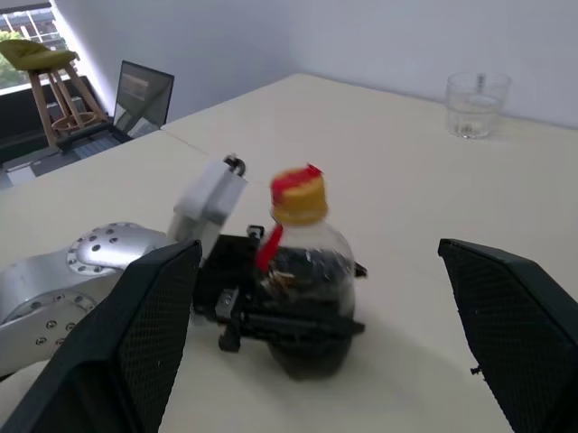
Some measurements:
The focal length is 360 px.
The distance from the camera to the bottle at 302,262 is 21.1 cm.
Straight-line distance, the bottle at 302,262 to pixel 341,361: 11.1 cm.
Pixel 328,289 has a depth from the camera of 21.7 cm.
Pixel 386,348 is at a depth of 27.8 cm.
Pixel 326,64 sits 81.3 cm from the camera.
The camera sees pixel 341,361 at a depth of 27.4 cm.
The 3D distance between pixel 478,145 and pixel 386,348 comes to 37.8 cm.
